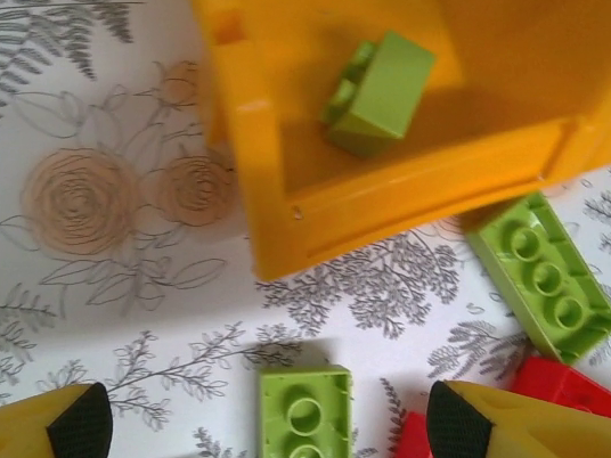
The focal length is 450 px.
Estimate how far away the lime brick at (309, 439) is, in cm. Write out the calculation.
Physical size ~ 3.2 cm
Endpoints: (261, 439), (352, 439)
Size in pixels = 352 - 261 = 91 px
Depth = focal length * physical size / size in pixels = 450 * 3.2 / 91 = 15.8 cm
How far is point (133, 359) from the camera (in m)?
0.158
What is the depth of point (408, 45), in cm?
14.3
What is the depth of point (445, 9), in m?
0.178
